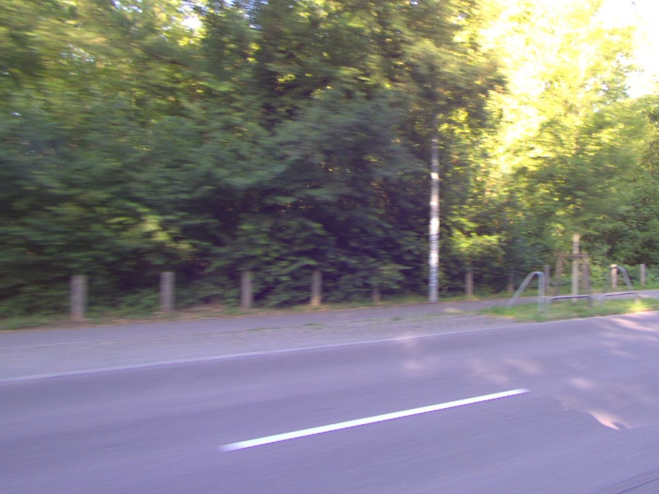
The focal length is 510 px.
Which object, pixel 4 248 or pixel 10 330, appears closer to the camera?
pixel 10 330

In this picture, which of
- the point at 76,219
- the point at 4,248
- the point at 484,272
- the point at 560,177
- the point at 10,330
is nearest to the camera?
the point at 10,330

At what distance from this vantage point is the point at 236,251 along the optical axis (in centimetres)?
1153

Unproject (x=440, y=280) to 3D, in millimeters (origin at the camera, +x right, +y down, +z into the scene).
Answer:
(3384, 966, 15194)

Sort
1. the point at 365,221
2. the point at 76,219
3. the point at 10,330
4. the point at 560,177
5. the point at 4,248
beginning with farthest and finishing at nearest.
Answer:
the point at 365,221
the point at 560,177
the point at 76,219
the point at 4,248
the point at 10,330

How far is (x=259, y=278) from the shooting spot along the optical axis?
41.0 ft

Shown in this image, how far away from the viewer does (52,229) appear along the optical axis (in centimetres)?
979

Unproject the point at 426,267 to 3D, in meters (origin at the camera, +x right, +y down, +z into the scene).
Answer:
(2.77, 0.55, 14.30)

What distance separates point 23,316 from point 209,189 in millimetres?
4045

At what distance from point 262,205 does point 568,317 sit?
7531 millimetres

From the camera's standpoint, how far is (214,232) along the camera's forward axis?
487 inches

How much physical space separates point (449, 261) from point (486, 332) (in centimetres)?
617

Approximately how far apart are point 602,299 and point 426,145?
5.99m

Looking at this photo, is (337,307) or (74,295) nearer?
(74,295)

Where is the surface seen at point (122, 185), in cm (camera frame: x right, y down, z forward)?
(-431, -125, 1107)

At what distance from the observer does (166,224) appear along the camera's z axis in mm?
10759

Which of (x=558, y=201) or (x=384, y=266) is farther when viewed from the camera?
(x=384, y=266)

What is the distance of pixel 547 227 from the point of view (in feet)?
53.6

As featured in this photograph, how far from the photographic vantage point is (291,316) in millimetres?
9815

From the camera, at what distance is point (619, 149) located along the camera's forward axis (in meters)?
11.3

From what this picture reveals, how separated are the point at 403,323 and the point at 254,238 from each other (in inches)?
169

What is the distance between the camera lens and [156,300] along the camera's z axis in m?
11.1

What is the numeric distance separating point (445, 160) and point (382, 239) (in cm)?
260
